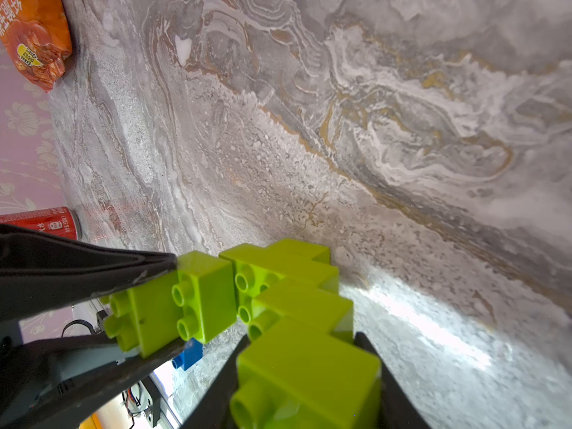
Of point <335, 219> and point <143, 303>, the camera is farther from point <335, 219>.
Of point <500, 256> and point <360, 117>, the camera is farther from point <360, 117>.
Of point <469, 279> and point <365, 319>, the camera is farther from point <365, 319>.
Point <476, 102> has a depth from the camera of eight centimetres.
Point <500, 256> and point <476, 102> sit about five centimetres from each other.
